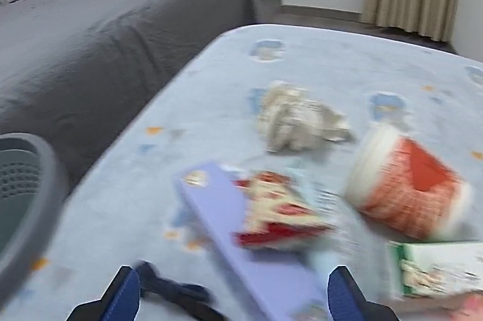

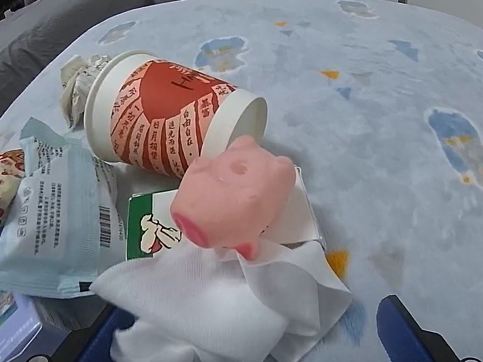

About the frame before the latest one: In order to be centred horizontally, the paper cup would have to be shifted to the left.
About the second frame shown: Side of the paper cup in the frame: left.
